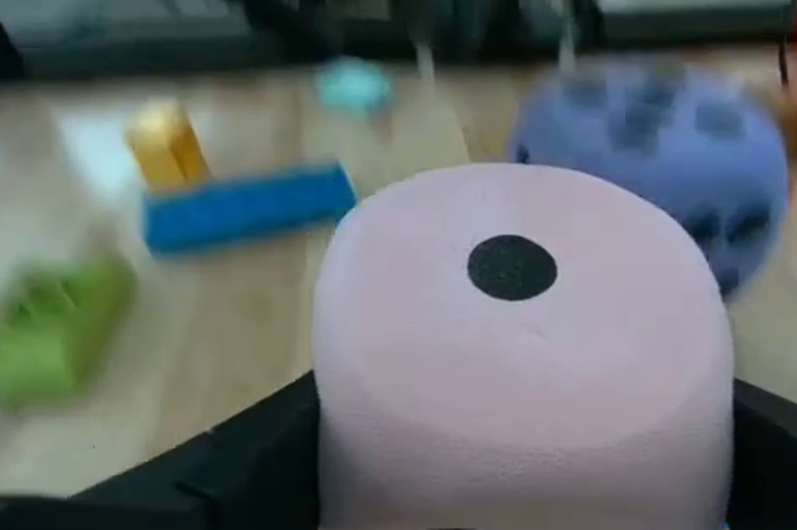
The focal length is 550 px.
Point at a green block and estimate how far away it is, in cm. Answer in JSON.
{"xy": [40, 344], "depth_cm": 18.5}
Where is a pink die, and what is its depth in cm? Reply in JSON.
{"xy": [522, 339], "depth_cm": 8.0}
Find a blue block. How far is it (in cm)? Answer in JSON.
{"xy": [232, 210], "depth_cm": 25.6}
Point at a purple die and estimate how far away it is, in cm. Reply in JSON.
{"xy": [644, 122], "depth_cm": 16.5}
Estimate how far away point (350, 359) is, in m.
0.079
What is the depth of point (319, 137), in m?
0.335
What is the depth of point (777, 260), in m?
0.249
